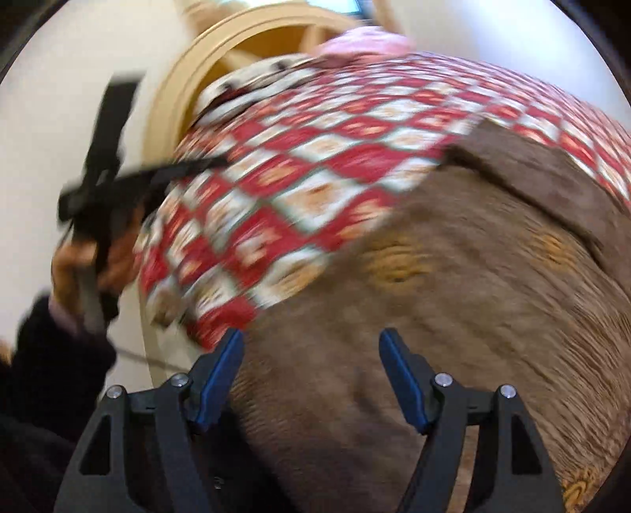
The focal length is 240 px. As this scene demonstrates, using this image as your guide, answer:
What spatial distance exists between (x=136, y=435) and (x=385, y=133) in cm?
43.3

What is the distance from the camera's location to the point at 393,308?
17.4 centimetres

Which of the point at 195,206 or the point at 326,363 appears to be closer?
the point at 326,363

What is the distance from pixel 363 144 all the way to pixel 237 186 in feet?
0.650

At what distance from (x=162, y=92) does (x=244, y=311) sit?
125.7 cm

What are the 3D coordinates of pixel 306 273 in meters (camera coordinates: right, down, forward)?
(-0.002, 0.003, 0.223)

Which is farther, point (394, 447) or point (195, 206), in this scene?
point (195, 206)

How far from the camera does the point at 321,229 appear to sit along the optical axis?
24.3 centimetres

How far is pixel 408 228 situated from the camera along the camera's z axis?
0.197 meters

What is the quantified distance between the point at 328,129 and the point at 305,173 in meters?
0.151

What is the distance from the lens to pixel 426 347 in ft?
0.489

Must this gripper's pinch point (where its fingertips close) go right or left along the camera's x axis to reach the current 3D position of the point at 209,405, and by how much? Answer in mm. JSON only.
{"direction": "left", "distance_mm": 34}

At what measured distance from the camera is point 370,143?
317 millimetres

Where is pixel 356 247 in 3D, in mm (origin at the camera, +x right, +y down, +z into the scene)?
(42, -20, 208)

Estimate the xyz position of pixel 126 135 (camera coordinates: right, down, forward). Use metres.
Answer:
(-0.900, -0.664, 0.804)

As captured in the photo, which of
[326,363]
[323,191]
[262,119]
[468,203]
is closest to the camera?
[326,363]

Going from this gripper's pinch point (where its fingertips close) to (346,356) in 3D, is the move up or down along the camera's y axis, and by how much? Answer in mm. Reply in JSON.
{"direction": "down", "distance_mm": 27}

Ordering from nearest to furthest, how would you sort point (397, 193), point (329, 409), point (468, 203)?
point (329, 409) < point (468, 203) < point (397, 193)

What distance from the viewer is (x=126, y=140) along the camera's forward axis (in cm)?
81.4

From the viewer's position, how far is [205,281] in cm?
26.6

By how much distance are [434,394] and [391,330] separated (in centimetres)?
4.1

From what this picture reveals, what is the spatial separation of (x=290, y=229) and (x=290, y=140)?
23.6cm

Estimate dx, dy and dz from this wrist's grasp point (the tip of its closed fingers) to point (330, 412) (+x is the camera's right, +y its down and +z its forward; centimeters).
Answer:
(1.3, 5.7, 1.1)

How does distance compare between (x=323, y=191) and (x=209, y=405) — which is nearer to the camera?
(x=209, y=405)

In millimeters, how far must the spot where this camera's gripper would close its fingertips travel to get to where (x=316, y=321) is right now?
64

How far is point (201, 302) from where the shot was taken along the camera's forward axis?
0.252 meters

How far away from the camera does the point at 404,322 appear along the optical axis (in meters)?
0.165
